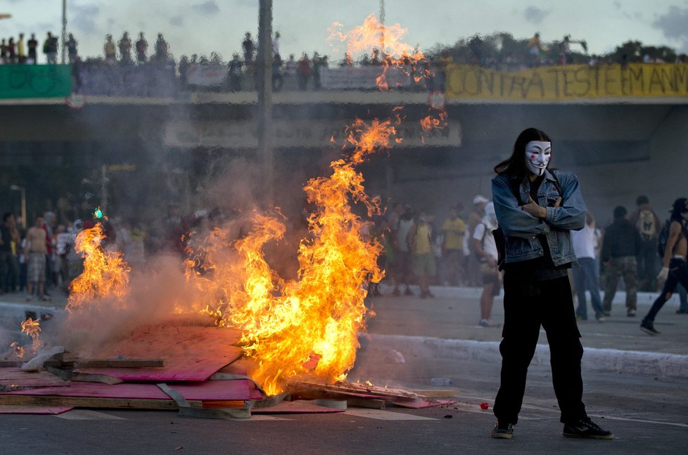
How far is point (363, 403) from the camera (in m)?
13.375
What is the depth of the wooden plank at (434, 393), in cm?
1503.9
